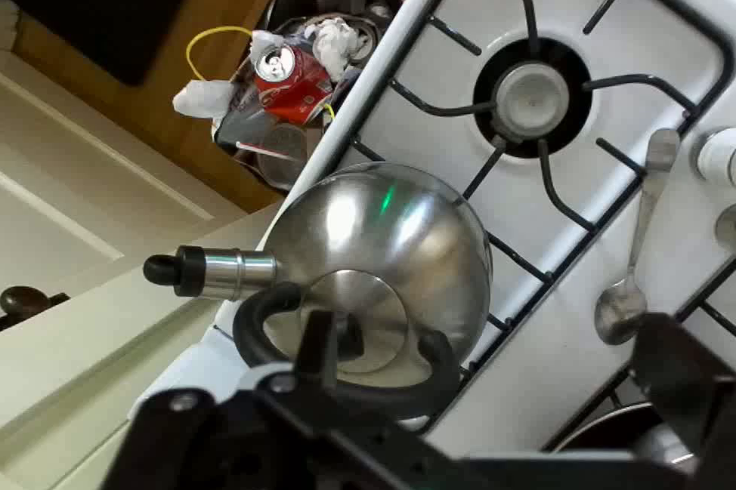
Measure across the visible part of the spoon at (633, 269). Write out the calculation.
True size ~ 18.9 cm
Endpoints: (609, 343), (678, 134)
Apparent size = sqrt((678 - 609)**2 + (343 - 134)**2) = 220 px
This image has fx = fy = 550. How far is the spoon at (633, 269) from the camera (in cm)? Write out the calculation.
Depth = focal length * true size / apparent size = 550 * 18.9 / 220 = 47.2 cm
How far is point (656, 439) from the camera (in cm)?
45.5
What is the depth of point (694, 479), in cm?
8.0
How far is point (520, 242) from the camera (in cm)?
51.8
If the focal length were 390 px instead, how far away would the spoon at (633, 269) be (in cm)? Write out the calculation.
Depth = focal length * true size / apparent size = 390 * 18.9 / 220 = 33.5 cm
